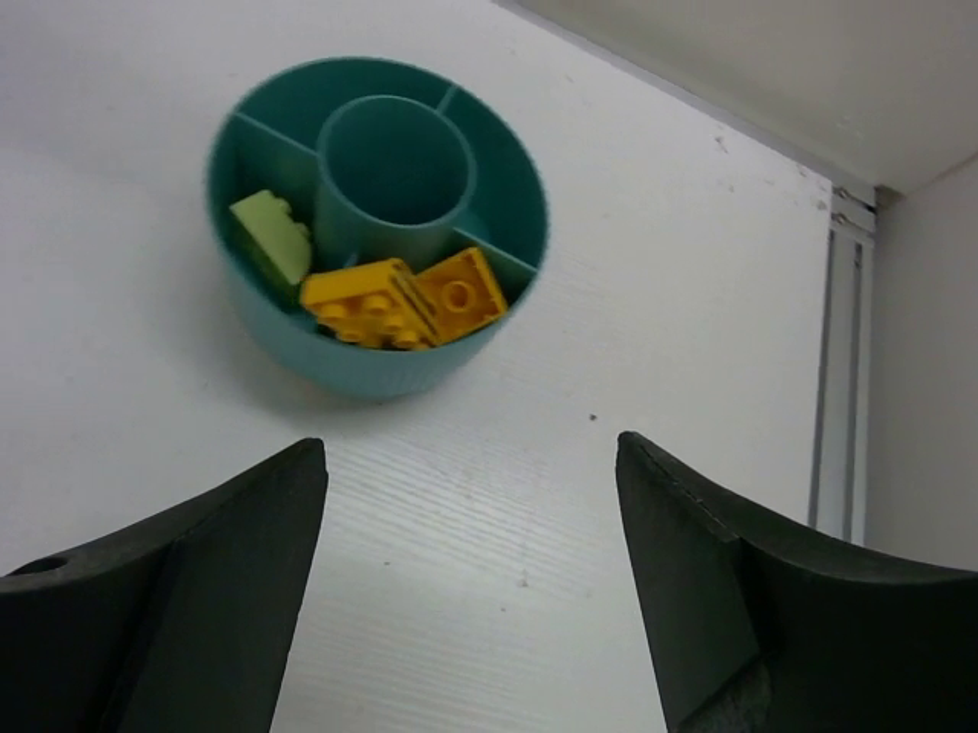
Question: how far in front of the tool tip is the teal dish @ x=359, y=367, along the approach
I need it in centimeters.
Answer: The teal dish @ x=359, y=367: 9 centimeters.

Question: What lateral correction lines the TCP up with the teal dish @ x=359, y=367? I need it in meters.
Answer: 0.05 meters left, more or less.

